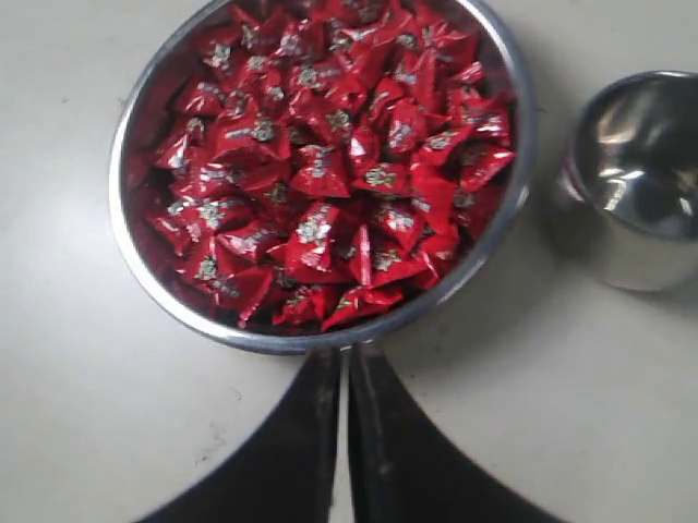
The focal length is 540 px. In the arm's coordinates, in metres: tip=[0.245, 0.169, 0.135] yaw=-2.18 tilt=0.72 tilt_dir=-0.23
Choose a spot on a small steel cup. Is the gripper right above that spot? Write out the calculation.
Small steel cup: at (624, 195)
Spot straight below the gripper: (435, 395)
Offset right in the image ≈ 0.091 m
Offset up in the image ≈ 0.092 m
Image right, in the arm's axes = (cos(yaw), sin(yaw)) = (cos(-2.18), sin(-2.18)) = (-0.572, -0.820)
Image up, in the arm's axes = (-sin(yaw), cos(yaw)) = (0.820, -0.572)
Move = offset right × image right + offset up × image up = 0.091 × (-0.572, -0.820) + 0.092 × (0.820, -0.572) = (0.023, -0.127) m
New position = tip + move = (0.245, 0.169) + (0.023, -0.127) = (0.268, 0.042) m
Distance to move = √(0.023² + (-0.127)²) = 0.129 m
Lined up (within 0.02 m)? 0.129 ≥ 0.02, so no
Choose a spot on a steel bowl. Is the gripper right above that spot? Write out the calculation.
Steel bowl: at (144, 119)
Spot straight below the gripper: (435, 395)
Offset right in the image ≈ -0.166 m
Offset up in the image ≈ 0.157 m
Image right, in the arm's axes = (cos(yaw), sin(yaw)) = (cos(-2.18), sin(-2.18)) = (-0.572, -0.820)
Image up, in the arm's axes = (-sin(yaw), cos(yaw)) = (0.820, -0.572)
Move = offset right × image right + offset up × image up = -0.166 × (-0.572, -0.820) + 0.157 × (0.820, -0.572) = (0.224, 0.046) m
New position = tip + move = (0.245, 0.169) + (0.224, 0.046) = (0.469, 0.215) m
Distance to move = √(0.224² + 0.046²) = 0.229 m
Lined up (within 0.02 m)? 0.229 ≥ 0.02, so no
